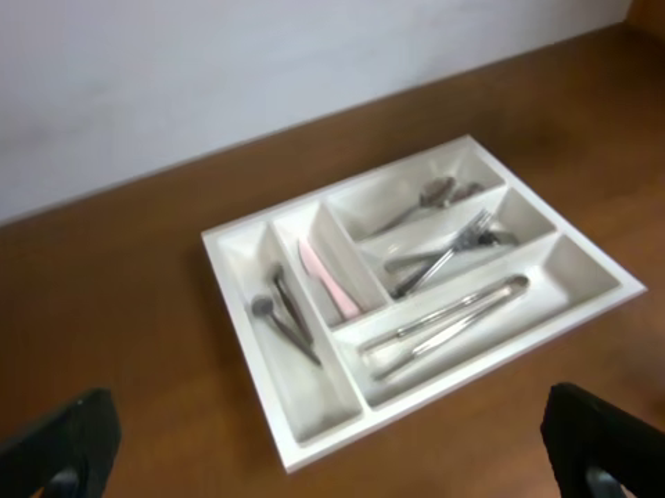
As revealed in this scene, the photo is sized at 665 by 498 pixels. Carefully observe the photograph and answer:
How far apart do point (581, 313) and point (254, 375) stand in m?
0.359

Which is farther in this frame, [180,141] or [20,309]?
[180,141]

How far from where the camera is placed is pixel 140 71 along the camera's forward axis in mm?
674

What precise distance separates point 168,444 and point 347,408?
0.197 m

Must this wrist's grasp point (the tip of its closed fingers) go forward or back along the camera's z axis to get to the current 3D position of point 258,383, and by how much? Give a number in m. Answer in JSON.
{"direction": "forward", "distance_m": 0.372}

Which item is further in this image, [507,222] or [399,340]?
[507,222]

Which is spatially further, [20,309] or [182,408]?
[20,309]

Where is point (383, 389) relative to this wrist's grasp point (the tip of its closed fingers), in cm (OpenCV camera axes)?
(5.6, 12.2, 40.3)

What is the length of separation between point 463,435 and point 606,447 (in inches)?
16.92

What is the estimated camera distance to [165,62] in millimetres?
681

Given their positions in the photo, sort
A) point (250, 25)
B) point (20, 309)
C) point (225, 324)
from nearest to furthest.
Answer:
point (225, 324)
point (20, 309)
point (250, 25)

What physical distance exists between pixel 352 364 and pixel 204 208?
36.3 centimetres

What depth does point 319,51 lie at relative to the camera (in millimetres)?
767

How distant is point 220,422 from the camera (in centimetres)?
49.3

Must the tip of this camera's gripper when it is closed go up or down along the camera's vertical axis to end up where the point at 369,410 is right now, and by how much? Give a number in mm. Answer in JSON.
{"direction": "down", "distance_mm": 125}

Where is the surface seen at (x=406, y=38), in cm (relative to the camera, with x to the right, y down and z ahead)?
(13.4, -38.4, 81.6)

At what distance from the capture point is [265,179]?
2.469 ft

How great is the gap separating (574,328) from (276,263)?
382mm

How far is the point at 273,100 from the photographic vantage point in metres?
0.793

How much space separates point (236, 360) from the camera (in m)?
0.542

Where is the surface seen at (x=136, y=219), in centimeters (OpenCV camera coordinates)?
(-31.3, -4.8, 71.7)

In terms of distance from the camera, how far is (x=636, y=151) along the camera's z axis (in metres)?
0.721

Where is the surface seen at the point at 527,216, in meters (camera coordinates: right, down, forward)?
(0.264, -0.044, 0.609)

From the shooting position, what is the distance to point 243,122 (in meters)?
0.798

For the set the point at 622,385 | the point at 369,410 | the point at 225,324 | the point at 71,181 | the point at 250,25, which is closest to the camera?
the point at 369,410

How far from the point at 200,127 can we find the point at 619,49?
2.852 feet

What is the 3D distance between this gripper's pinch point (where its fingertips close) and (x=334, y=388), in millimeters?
428
